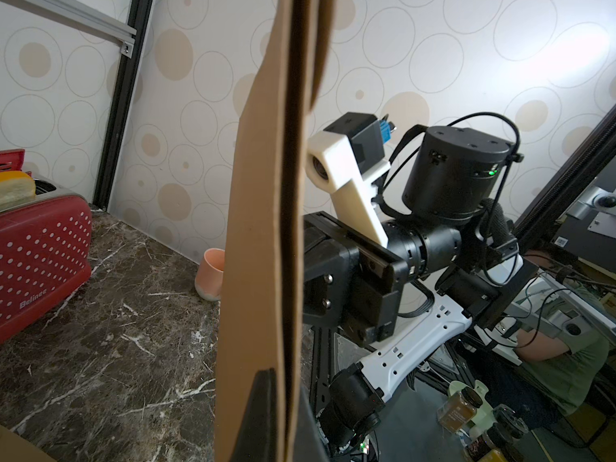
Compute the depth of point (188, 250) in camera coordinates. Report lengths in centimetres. 79.6
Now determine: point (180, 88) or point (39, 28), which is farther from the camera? point (180, 88)
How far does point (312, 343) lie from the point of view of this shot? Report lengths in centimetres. 71.7
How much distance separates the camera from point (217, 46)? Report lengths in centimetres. 62.5
